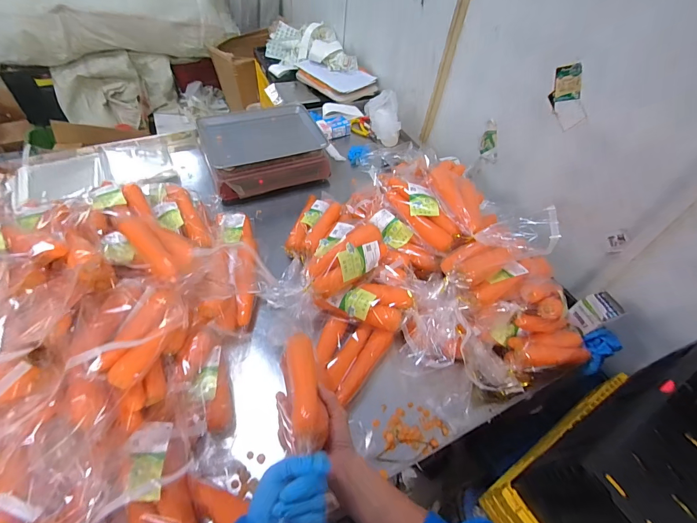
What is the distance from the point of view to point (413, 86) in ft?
4.085

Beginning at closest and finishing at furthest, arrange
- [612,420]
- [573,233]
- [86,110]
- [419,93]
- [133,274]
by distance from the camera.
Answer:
1. [133,274]
2. [612,420]
3. [573,233]
4. [419,93]
5. [86,110]

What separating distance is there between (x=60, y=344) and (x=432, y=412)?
605mm

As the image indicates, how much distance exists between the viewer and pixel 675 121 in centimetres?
60.5

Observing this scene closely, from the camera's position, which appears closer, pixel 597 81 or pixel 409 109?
pixel 597 81

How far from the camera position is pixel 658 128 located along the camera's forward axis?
2.081 ft

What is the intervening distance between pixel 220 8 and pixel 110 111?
2.986 feet

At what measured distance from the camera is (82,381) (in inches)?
19.01

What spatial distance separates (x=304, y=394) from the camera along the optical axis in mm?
441

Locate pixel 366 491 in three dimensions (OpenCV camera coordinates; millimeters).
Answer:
(22, 284, 429)

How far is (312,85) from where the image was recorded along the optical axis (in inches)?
54.72

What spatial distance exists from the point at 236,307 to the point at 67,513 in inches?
14.90

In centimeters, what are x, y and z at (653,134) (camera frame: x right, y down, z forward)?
(56.8, -23.6, 64.6)

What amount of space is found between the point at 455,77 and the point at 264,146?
61.4 cm

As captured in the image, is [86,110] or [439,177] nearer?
[439,177]

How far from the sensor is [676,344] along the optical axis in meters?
0.732

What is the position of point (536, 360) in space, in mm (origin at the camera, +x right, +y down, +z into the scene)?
(347, 182, 640)

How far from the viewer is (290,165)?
96.6 cm

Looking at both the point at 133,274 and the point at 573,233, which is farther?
the point at 573,233

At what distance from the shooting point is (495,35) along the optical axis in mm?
888

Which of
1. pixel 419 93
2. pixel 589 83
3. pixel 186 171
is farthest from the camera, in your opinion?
pixel 419 93

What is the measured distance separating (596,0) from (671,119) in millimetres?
289

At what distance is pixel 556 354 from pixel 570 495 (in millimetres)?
243
